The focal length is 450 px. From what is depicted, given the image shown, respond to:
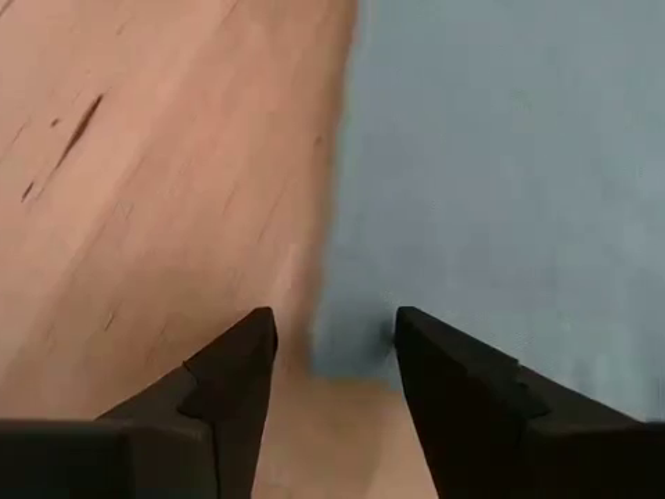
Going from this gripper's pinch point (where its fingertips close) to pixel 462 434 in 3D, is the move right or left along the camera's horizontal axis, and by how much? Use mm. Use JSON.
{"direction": "right", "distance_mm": 21}

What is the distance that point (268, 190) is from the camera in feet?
0.344

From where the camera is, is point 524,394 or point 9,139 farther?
point 9,139

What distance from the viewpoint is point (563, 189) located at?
0.443ft

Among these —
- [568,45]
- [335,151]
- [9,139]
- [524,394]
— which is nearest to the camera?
[524,394]

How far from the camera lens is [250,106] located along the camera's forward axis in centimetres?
10.6

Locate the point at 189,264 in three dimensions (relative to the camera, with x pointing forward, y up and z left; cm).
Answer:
(9.7, -0.3, 3.2)

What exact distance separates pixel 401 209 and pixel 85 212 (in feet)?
0.243

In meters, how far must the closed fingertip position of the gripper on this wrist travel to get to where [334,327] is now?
0.004

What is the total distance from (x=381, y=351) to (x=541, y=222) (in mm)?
60

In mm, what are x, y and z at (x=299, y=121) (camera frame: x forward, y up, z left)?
(110, 31, 8)

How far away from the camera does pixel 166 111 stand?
0.324ft

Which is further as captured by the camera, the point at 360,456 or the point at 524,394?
the point at 360,456

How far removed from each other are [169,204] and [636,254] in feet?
0.443

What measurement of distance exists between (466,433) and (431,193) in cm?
6.4

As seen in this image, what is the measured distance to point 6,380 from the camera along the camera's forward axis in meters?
0.082

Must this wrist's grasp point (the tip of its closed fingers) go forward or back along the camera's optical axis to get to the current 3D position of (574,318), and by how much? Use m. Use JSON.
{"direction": "forward", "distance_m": 0.021}

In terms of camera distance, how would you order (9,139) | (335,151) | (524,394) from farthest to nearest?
(335,151) → (9,139) → (524,394)

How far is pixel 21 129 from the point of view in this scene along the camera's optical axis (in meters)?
0.088

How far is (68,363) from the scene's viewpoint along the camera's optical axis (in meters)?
0.086

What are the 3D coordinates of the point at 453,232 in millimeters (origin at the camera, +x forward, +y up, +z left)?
(121, 5, -31)

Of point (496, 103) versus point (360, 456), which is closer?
point (360, 456)

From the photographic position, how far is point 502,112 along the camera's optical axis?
13.1 centimetres

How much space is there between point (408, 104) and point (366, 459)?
0.090 metres

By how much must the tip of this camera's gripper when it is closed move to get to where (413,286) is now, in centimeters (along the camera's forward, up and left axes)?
(0.5, 1.1, -1.9)

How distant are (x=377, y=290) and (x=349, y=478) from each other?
44 millimetres

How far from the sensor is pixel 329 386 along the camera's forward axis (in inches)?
4.11
